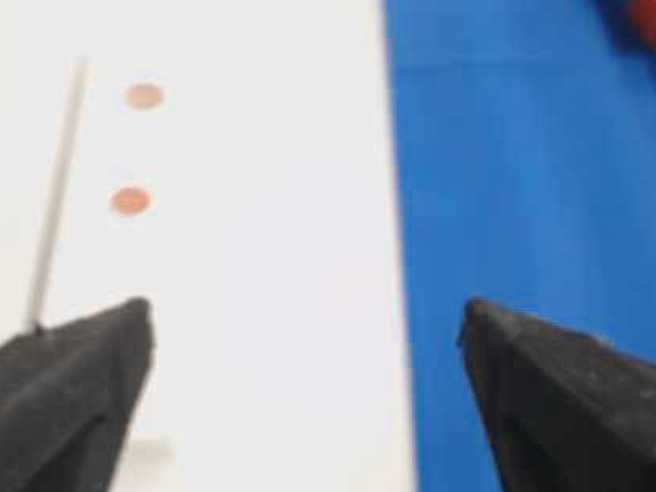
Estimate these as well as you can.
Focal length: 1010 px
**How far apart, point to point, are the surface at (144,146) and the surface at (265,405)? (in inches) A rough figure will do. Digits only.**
5

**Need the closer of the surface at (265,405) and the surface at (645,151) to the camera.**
surface at (265,405)

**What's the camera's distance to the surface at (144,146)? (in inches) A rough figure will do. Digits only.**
17

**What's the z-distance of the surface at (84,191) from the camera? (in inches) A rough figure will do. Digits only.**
16

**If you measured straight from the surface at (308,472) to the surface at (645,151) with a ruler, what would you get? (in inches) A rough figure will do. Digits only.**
9

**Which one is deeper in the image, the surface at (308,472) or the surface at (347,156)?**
surface at (347,156)

